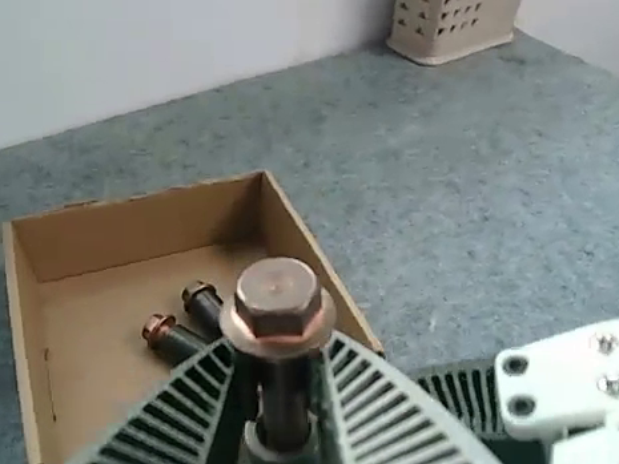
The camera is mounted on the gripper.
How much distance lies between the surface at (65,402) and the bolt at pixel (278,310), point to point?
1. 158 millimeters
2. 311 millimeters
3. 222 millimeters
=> 3
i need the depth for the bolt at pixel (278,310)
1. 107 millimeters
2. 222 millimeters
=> 1
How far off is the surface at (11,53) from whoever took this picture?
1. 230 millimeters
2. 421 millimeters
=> 2
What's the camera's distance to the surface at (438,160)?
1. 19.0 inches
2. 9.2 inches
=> 1
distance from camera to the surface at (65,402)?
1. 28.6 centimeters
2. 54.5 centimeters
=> 1
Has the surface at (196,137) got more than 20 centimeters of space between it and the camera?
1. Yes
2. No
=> 1
